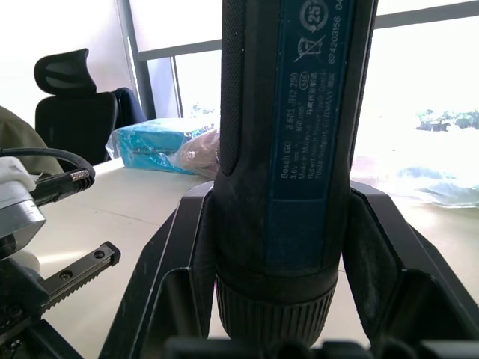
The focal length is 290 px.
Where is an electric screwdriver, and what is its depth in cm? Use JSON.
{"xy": [290, 114], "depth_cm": 6.2}
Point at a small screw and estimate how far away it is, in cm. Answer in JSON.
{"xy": [65, 274], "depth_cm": 17.1}
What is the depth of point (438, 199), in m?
0.357
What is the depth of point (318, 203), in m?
0.070
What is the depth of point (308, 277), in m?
0.076
